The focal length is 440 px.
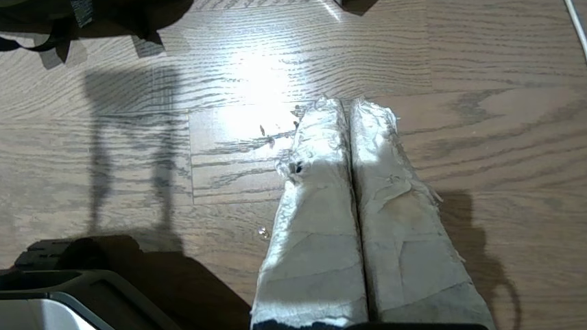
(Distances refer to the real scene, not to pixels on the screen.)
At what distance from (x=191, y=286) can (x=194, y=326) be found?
0.178 ft

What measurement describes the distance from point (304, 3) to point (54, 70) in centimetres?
35.3

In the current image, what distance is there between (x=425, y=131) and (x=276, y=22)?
0.787 feet

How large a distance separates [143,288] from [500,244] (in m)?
0.468

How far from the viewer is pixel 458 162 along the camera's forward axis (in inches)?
21.75

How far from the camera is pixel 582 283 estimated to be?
54.6 cm

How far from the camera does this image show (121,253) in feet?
1.992

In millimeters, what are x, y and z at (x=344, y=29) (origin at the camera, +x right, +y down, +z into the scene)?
(67, -179, 567)

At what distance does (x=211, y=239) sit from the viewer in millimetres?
593

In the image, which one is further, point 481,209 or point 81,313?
point 481,209

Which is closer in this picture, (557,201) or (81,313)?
(81,313)

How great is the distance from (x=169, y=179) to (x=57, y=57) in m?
0.230

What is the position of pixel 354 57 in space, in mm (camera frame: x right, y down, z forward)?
(79, -140, 566)

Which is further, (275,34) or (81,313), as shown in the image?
(275,34)

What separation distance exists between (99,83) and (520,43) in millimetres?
556

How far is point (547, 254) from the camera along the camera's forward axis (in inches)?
21.53

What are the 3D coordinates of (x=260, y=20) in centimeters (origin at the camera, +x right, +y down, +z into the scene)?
(-4.3, -19.3, 57.8)

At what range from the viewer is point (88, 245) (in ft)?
1.888

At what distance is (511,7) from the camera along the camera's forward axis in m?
0.542

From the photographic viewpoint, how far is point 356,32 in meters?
0.565

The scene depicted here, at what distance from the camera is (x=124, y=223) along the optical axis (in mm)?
604
